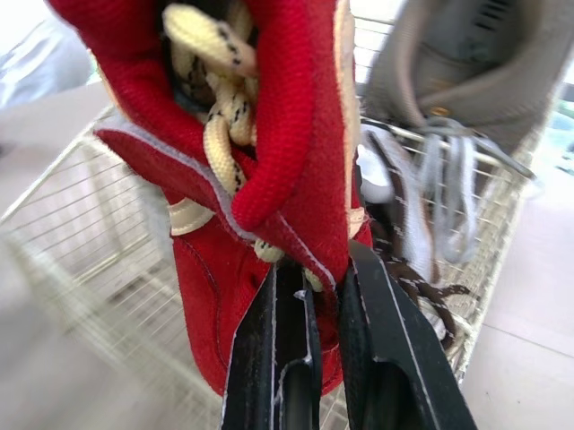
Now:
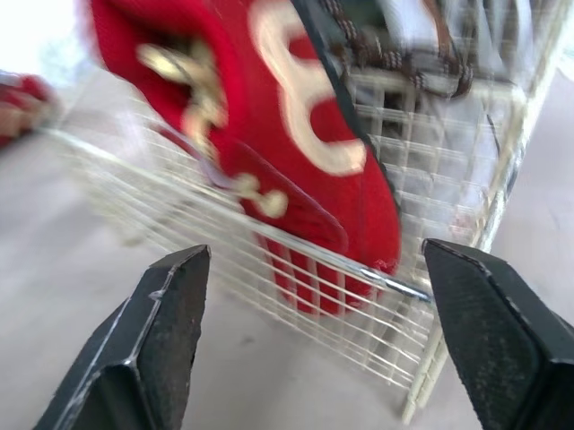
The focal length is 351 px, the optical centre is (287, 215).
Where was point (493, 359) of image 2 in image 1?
on the gripper
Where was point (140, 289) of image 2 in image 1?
on the gripper
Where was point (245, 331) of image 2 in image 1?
out of view
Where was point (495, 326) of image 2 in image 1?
on the gripper
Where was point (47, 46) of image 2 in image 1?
out of view
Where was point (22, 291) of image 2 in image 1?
out of view
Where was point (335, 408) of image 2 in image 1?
out of view
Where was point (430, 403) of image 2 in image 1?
out of view
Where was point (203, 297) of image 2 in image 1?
on the gripper
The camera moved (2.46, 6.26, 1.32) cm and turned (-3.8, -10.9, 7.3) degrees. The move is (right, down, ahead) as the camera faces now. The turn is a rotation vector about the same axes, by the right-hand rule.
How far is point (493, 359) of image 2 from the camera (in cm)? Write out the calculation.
In image 1: it moves with the camera, so can't triangulate
Depth ≈ 6.8 cm
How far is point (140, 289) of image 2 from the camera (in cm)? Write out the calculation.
In image 1: it moves with the camera, so can't triangulate
Depth ≈ 7.2 cm
